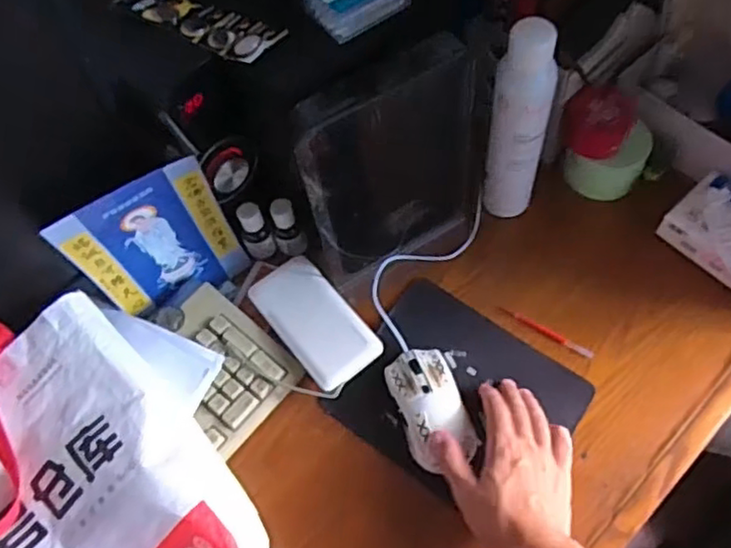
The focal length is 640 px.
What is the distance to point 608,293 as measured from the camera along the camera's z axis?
67.4 centimetres

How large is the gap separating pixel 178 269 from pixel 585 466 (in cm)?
45.8

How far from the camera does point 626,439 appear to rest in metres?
0.61

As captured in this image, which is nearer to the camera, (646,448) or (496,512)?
(496,512)

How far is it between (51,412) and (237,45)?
0.36 metres

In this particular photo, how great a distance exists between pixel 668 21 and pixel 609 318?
0.36 metres

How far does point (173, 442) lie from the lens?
571mm

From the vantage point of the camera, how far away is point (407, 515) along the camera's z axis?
0.59 metres

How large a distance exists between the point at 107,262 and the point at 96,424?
15.3 cm

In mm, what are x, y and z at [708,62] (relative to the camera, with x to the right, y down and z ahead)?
(398, -244, 718)

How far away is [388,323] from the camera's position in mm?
678

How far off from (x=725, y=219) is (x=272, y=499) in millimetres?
537

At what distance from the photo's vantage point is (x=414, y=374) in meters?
0.63

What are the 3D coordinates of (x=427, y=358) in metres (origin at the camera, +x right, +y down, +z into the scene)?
(0.062, 0.084, 0.637)

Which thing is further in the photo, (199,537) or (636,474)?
(636,474)

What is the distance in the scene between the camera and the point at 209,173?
2.008ft

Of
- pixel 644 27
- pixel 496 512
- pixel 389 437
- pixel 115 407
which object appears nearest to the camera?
pixel 496 512

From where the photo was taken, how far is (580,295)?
0.68 meters

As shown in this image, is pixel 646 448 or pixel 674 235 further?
pixel 674 235

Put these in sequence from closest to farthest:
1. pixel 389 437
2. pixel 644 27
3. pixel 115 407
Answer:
pixel 115 407, pixel 389 437, pixel 644 27

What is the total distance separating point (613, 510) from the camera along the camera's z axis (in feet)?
1.90

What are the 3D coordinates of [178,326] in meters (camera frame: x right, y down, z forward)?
(-0.191, 0.053, 0.664)

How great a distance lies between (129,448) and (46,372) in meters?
0.11
